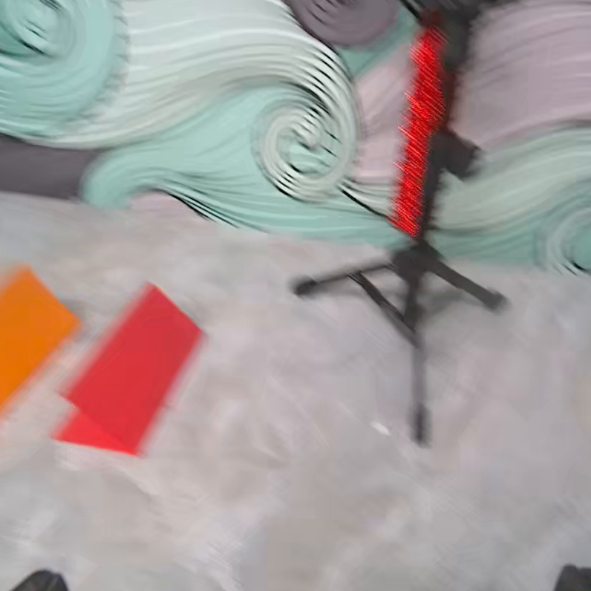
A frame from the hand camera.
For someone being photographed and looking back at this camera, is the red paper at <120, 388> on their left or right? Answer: right
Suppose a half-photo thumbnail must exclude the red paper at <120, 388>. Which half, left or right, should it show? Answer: right
